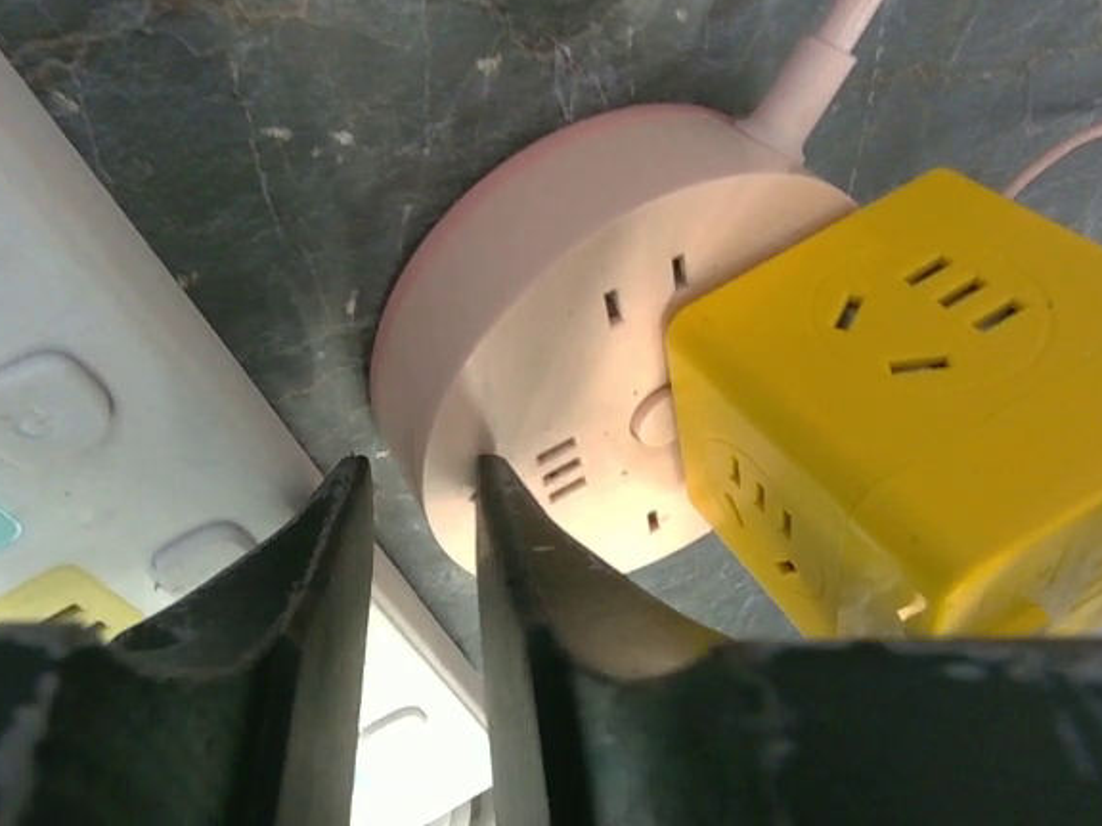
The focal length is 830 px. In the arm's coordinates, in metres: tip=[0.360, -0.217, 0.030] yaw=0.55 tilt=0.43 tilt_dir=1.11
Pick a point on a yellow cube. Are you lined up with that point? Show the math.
Yellow cube: pixel (949, 381)
Where the gripper would land: (420, 473)
Error right in the image ≈ 0.061 m
Error up in the image ≈ 0.035 m
Image right, in the arm's axes = (cos(yaw), sin(yaw)) = (cos(0.55), sin(0.55)) = (0.853, 0.523)
Image up, in the arm's axes = (-sin(yaw), cos(yaw)) = (-0.523, 0.853)
Move = error right · image right + error up · image up = 0.061 · (0.853, 0.523) + 0.035 · (-0.523, 0.853) = (0.034, 0.062) m
Goal = tip + move = (0.360, -0.217) + (0.034, 0.062) = (0.394, -0.155) m
Length of the move = √(0.034² + 0.062²) = 0.071 m
Lined up (within 0.02 m)? 0.071 ≥ 0.02, so no
